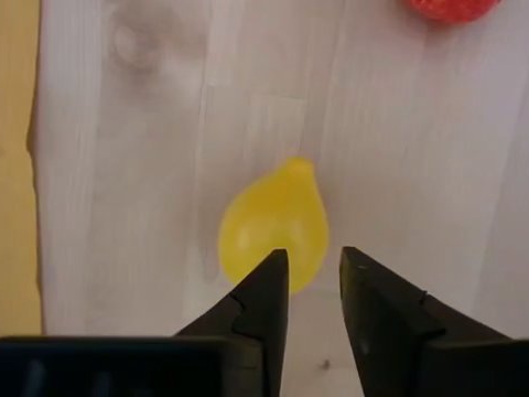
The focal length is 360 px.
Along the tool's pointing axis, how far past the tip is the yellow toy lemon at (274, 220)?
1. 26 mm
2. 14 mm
1.

